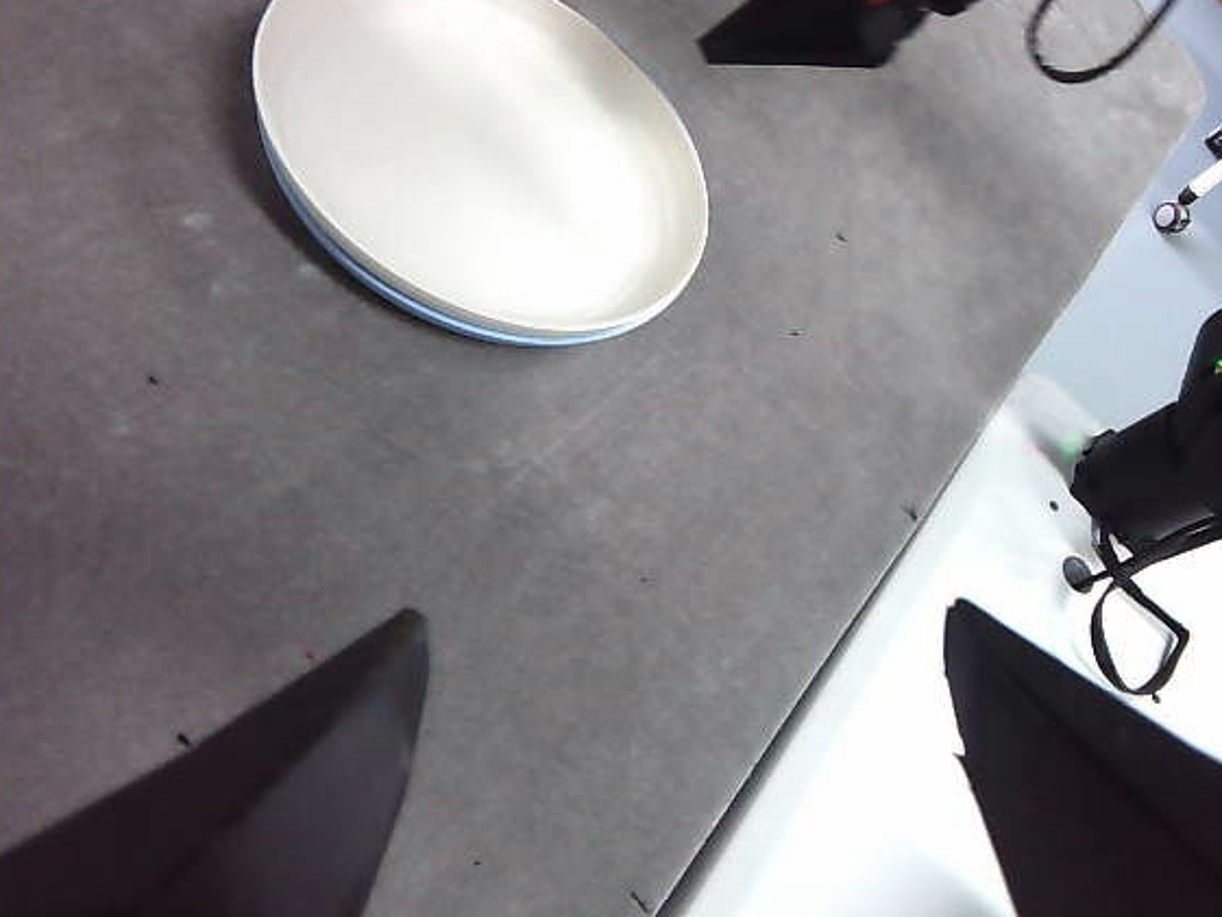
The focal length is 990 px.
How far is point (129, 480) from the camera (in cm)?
32.5
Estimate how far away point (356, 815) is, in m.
0.10
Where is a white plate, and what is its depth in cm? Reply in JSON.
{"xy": [478, 147], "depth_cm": 45.4}
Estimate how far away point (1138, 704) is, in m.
0.49
